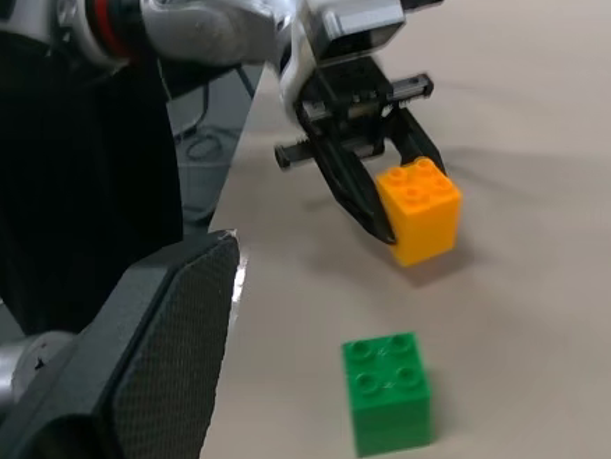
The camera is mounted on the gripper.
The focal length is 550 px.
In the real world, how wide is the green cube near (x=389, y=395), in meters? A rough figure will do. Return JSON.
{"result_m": 0.03}
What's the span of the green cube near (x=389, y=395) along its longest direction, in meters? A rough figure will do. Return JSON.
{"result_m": 0.04}
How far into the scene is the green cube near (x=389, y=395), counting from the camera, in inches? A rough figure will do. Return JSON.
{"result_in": 8}
